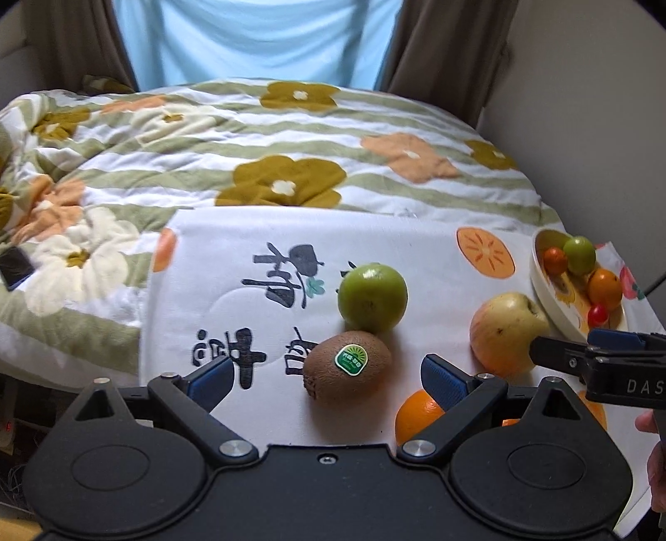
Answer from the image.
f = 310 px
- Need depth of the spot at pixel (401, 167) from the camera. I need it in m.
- Its depth is about 0.74 m.
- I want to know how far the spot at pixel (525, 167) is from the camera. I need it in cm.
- Around 102 cm.
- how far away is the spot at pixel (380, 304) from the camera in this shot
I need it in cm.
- 21 cm or so.
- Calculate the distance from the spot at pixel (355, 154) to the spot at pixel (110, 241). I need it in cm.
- roughly 59 cm
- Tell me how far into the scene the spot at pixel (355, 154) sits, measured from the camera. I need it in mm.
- Looks like 728 mm.
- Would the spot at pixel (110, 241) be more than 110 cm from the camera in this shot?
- No.
